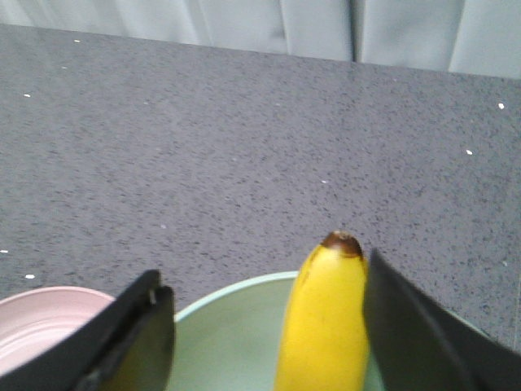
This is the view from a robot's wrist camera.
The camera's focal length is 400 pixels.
- With a tolerance of 0.03m, is the gripper pointed at the banana? True or false?
= false
- sideways + vertical offset from gripper axis to the pink plate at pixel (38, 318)
Answer in m. Digits only. Count left and down as positive.
= [+0.163, +0.121]
- Left/right offset of the green bowl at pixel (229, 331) with respect to the end effector, in m? Digits only. Count left as positive.
= +0.018
- the depth at the green bowl, in m? Digits only.
= 0.202
- Robot, how far up or down in your own frame do you need to shift to line up with the green bowl, in m? Digits only. Count down as positive.
= +0.069
